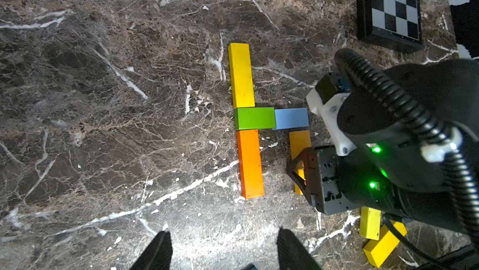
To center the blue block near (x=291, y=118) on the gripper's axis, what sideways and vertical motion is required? right 109 millimetres and down 40 millimetres
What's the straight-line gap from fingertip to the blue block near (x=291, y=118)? 246 millimetres
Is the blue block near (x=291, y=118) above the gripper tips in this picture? yes
